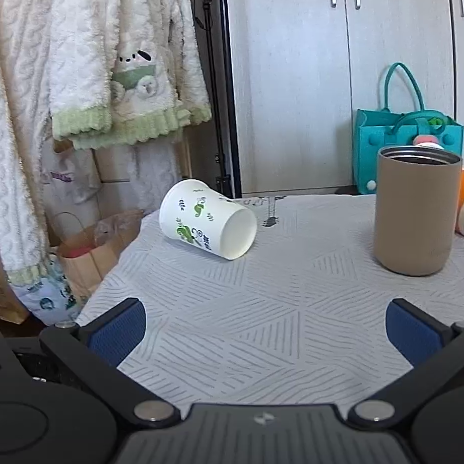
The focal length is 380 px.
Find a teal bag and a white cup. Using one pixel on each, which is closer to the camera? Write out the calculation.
Teal bag: at (381, 129), depth ≈ 88.9 cm
White cup: at (199, 217), depth ≈ 35.4 cm
Comparison: 35.4 < 88.9
Closer to the camera: white cup
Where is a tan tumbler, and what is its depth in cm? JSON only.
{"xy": [417, 179], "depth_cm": 27.8}
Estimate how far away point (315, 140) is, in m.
1.10
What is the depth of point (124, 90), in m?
0.72
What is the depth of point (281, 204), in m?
0.49
